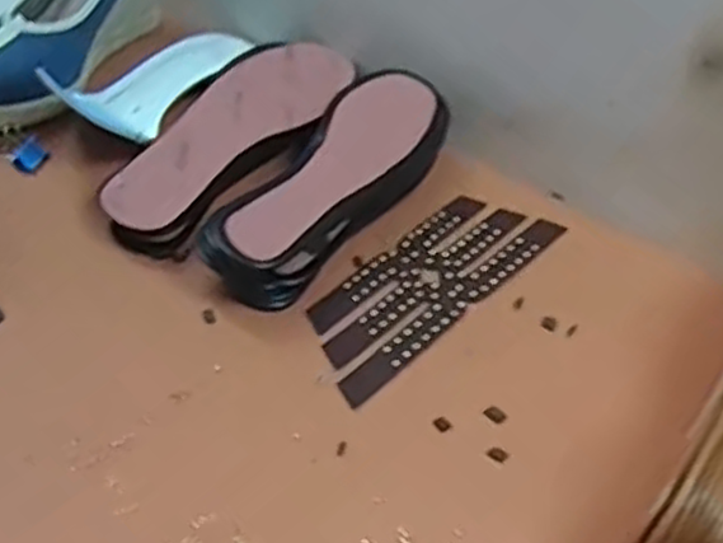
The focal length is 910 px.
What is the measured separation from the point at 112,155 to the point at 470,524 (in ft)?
1.08

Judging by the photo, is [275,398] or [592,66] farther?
[592,66]

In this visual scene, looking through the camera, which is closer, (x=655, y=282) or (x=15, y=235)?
(x=15, y=235)

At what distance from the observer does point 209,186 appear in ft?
1.93

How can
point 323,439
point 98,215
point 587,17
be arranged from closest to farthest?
point 323,439 < point 98,215 < point 587,17

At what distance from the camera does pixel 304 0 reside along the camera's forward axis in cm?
80.3

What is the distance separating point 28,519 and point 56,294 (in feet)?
0.46

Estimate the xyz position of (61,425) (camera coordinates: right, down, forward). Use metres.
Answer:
(-0.158, 0.081, 0.464)

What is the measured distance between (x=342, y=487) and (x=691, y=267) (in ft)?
0.92

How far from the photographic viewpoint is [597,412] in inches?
21.88

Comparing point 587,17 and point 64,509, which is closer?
point 64,509

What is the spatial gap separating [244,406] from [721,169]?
324 millimetres

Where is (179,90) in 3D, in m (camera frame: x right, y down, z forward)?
(-0.132, -0.131, 0.659)

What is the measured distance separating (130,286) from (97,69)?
213 mm

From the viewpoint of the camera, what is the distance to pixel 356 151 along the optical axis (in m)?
0.60

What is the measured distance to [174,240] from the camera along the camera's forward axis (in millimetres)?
577

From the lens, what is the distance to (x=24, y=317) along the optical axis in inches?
20.22

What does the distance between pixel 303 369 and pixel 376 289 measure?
0.08 meters

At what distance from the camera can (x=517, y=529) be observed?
1.626 ft

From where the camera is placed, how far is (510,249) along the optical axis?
0.63 meters

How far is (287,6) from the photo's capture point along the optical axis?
79.5cm

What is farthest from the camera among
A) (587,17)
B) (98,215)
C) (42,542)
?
(587,17)

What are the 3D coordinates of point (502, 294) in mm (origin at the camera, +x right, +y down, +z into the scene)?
(88, 15, 603)
